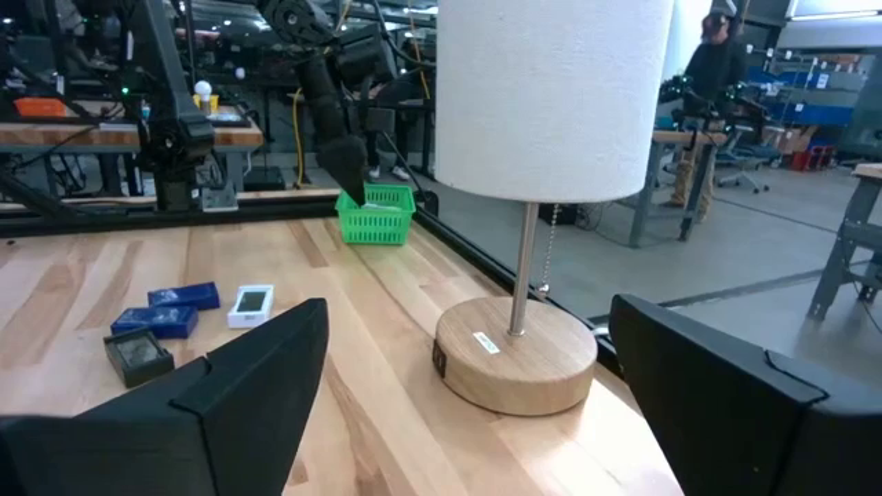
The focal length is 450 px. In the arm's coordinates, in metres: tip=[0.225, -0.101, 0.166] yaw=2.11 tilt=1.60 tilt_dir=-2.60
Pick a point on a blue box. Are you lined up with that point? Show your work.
Blue box: pixel (170, 321)
Going straight down, the gripper lands: below the picture
Gap right in the picture ≈ -0.245 m
Gap up in the picture ≈ 0.259 m
Picture right, in the arm's axes = (cos(yaw), sin(yaw)) = (cos(2.11), sin(2.11)) = (-0.513, 0.858)
Picture up, in the arm's axes = (-sin(yaw), cos(yaw)) = (-0.858, -0.513)
Move = gap right × picture right + gap up × picture up = -0.245 × (-0.513, 0.858) + 0.259 × (-0.858, -0.513) = (-0.097, -0.343) m
Target = tip + move = (0.225, -0.101) + (-0.097, -0.343) = (0.128, -0.444) m
Distance to move = √((-0.097)² + (-0.343)²) = 0.356 m
Lined up (within 0.02 m)? 0.356 ≥ 0.02, so no
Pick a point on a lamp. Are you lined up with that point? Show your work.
Lamp: pixel (549, 73)
Going straight down, the gripper lands: below the picture
Gap right in the picture ≈ 0.049 m
Gap up in the picture ≈ 0.176 m
Picture right, in the arm's axes = (cos(yaw), sin(yaw)) = (cos(2.11), sin(2.11)) = (-0.513, 0.858)
Picture up, in the arm's axes = (-sin(yaw), cos(yaw)) = (-0.858, -0.513)
Move = gap right × picture right + gap up × picture up = 0.049 × (-0.513, 0.858) + 0.176 × (-0.858, -0.513) = (-0.176, -0.048) m
Target = tip + move = (0.225, -0.101) + (-0.176, -0.048) = (0.049, -0.149) m
Distance to move = √((-0.176)² + (-0.048)²) = 0.182 m
Lined up (within 0.02 m)? 0.182 ≥ 0.02, so no
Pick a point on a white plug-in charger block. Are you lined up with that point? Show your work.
White plug-in charger block: pixel (250, 314)
Going straight down, the gripper lands: below the picture
Gap right in the picture ≈ -0.182 m
Gap up in the picture ≈ 0.285 m
Picture right, in the arm's axes = (cos(yaw), sin(yaw)) = (cos(2.11), sin(2.11)) = (-0.513, 0.858)
Picture up, in the arm's axes = (-sin(yaw), cos(yaw)) = (-0.858, -0.513)
Move = gap right × picture right + gap up × picture up = -0.182 × (-0.513, 0.858) + 0.285 × (-0.858, -0.513) = (-0.151, -0.302) m
Target = tip + move = (0.225, -0.101) + (-0.151, -0.302) = (0.074, -0.403) m
Distance to move = √((-0.151)² + (-0.302)²) = 0.338 m
Lined up (within 0.02 m)? 0.338 ≥ 0.02, so no
